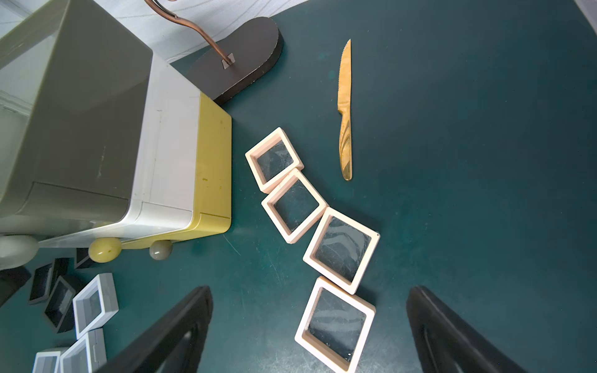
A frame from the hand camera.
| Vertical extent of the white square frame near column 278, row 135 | 1.9 cm |
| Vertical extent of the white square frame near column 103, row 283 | 2.5 cm |
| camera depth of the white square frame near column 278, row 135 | 32.7 cm |
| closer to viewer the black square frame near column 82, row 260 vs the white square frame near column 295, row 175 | the white square frame |
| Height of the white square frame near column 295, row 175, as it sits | 2.0 cm |
